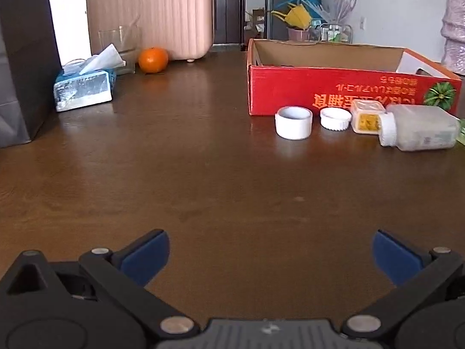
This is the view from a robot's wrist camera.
The large translucent white bottle at (x=419, y=132) is placed, relative to the white lid at (x=336, y=119), to the right in this shot.
the way the small yellow-labelled bottle at (x=366, y=121) has to move sideways to be horizontally centred in the shot: left.
Compared with the white tape roll at (x=293, y=122), the large translucent white bottle at (x=419, y=132) sits to the right in the photo.
direction to move the red cardboard box at (x=342, y=89) to reach the large translucent white bottle at (x=419, y=132), left or right: right
